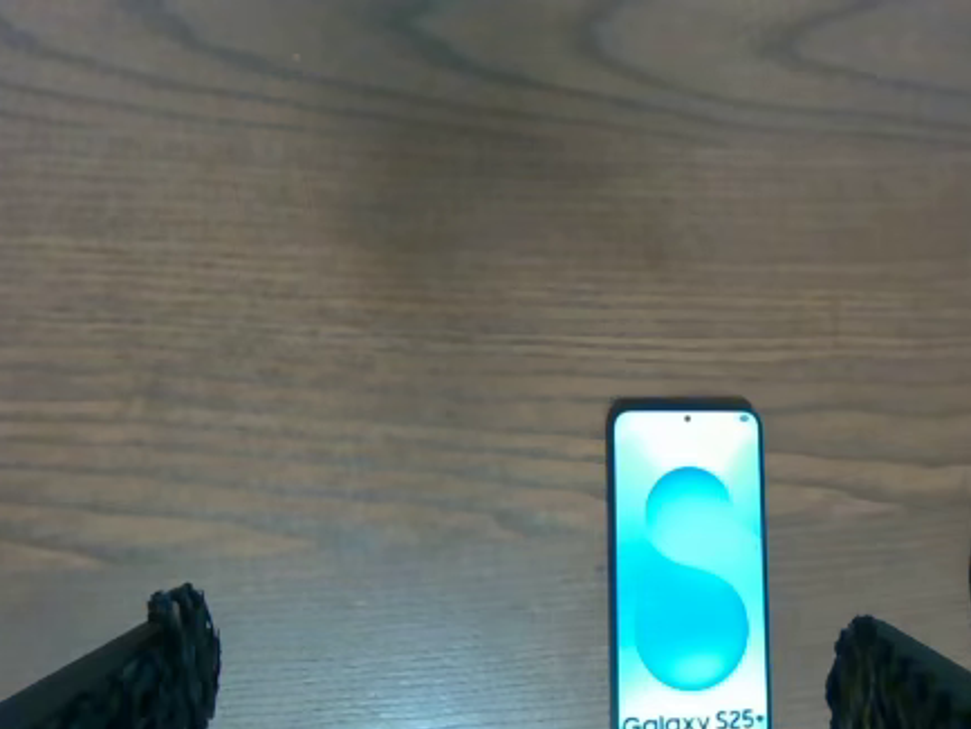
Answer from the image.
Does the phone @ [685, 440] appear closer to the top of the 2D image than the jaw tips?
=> Yes.
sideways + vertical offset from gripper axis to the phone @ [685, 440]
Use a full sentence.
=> Move the gripper 7.6 cm to the right and 9.4 cm down.
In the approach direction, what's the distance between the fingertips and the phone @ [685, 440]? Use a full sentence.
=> The phone lies ahead of the gripper tips, along the gripper axis, by 23.0 cm.
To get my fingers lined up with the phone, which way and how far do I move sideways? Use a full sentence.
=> I need to move sideways to line up with the phone, and the move is 7.6 cm to the right.
